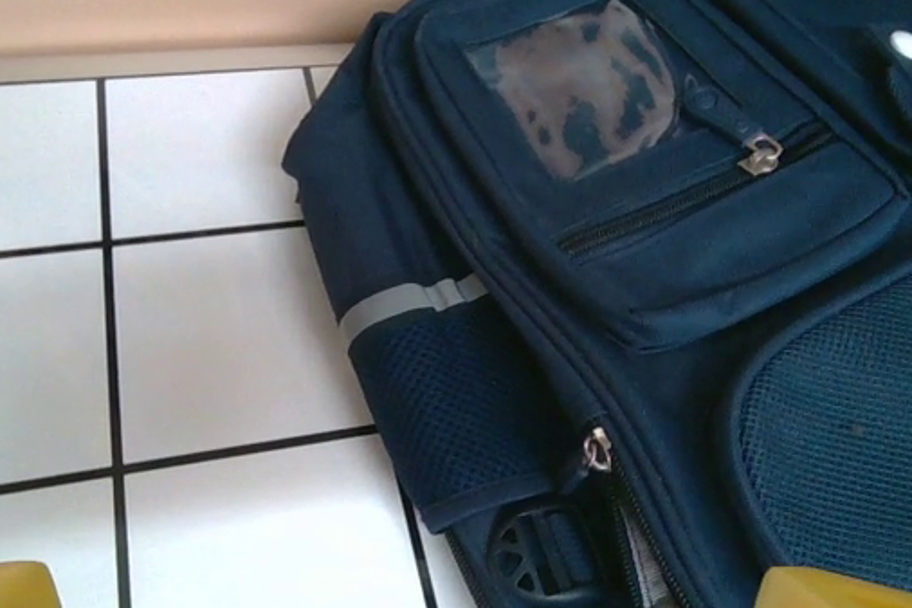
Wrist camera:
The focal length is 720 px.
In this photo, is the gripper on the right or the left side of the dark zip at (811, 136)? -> Left
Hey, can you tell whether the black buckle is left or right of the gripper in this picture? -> Right
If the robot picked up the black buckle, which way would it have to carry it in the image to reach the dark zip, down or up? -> Up
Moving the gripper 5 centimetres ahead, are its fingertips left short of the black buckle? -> Yes
